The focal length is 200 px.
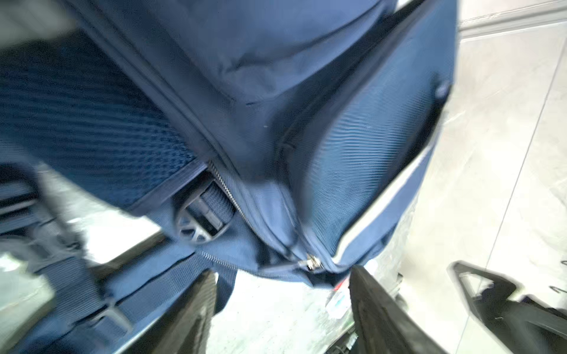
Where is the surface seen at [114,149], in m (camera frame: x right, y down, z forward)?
(-0.079, -0.009, 0.094)

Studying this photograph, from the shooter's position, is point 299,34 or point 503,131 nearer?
point 299,34

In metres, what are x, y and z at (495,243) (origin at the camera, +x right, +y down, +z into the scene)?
(0.571, 0.187, 0.531)

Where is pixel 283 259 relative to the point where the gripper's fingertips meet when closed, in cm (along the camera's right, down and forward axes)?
(0.1, 1.1, 5.2)

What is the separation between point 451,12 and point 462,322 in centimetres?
78.8

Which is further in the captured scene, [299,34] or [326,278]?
[326,278]

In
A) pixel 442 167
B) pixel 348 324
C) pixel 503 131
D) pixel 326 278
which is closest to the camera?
pixel 326 278

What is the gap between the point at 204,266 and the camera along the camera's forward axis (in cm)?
18.0

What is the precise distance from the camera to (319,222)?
0.12 metres

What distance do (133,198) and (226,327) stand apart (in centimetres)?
20.6

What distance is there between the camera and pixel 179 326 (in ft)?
0.21

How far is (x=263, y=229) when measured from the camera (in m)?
0.12

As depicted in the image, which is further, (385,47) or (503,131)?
(503,131)

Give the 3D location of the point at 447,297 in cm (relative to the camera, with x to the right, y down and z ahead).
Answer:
(50.5, 36.8, 60.7)

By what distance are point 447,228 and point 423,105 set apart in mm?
611

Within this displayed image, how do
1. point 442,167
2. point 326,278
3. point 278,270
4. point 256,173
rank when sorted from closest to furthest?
1. point 256,173
2. point 278,270
3. point 326,278
4. point 442,167

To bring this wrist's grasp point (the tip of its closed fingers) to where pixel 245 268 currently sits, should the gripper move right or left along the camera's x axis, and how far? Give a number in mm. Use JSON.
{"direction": "left", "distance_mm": 27}

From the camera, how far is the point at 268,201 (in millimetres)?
117

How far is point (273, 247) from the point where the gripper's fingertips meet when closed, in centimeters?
4.3

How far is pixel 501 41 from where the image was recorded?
51.2 cm

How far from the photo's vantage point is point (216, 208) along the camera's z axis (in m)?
0.12

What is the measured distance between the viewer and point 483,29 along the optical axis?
523mm

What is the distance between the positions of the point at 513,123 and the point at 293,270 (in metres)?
0.70

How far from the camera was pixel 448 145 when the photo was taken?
60.0 cm

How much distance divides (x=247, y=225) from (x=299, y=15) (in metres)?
0.12

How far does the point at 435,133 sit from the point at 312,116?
0.15m

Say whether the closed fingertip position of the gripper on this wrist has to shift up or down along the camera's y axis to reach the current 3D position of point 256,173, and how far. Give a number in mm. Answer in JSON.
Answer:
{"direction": "up", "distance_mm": 49}
